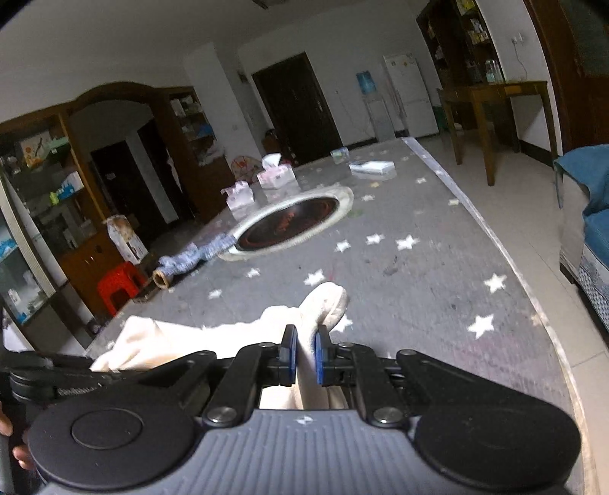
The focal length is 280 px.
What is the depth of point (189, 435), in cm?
4.6
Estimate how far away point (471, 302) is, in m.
0.22
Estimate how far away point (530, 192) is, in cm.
151.8
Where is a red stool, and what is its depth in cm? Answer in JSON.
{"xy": [123, 281], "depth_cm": 176.8}
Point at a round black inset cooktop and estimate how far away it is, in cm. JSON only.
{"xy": [278, 227], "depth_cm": 58.6}
